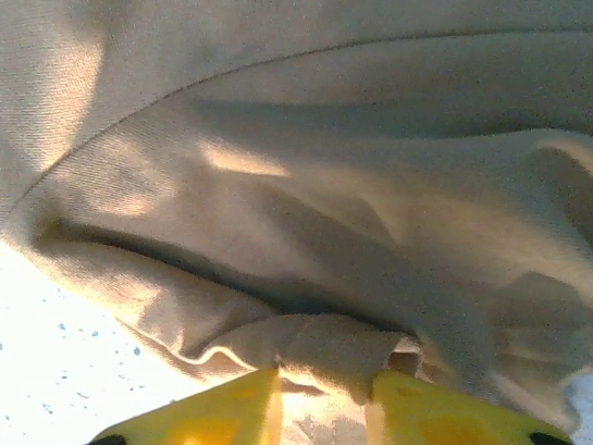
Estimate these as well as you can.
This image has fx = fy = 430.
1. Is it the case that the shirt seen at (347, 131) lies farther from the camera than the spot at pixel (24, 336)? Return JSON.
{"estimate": false}
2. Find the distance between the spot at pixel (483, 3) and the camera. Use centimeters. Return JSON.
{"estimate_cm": 7.4}
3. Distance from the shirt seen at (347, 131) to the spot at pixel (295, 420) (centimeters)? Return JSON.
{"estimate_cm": 7.8}
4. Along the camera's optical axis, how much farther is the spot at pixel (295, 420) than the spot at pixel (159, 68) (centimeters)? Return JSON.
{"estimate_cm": 2.4}
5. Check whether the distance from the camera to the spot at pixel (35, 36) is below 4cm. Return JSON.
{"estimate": false}
